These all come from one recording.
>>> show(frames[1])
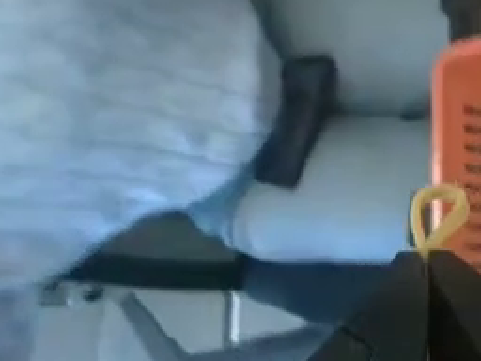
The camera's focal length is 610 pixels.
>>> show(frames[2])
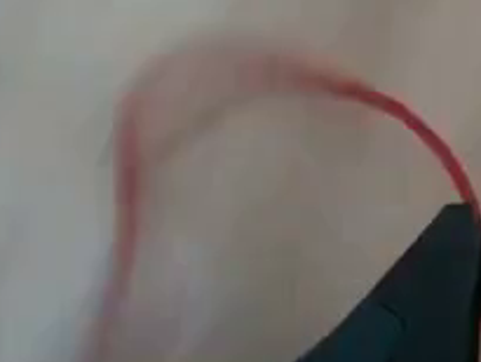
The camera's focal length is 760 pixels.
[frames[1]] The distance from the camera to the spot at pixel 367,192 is 55.4 centimeters.
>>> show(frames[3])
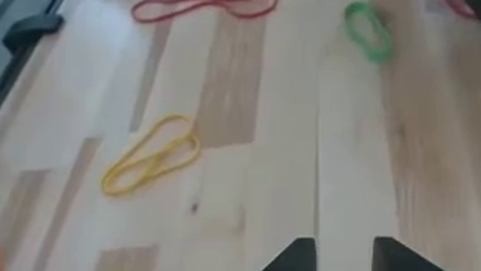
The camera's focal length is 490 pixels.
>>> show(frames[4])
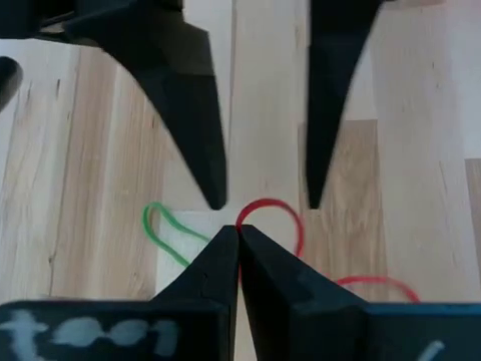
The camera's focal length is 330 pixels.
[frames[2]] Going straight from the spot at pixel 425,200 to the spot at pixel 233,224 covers 3.1 centimeters.
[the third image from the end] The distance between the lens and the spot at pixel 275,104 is 12.7 centimeters.
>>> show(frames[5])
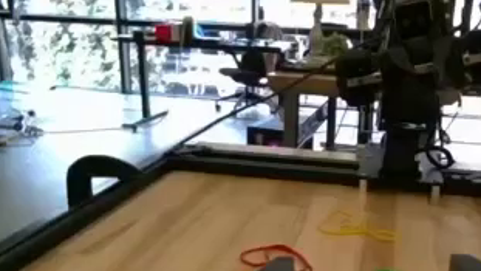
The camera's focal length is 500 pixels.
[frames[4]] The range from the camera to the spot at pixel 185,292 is 6.2 centimeters.
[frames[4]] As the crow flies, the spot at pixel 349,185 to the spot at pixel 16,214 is 23.0 centimeters.
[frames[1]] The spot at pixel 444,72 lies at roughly 20.4 centimeters from the camera.
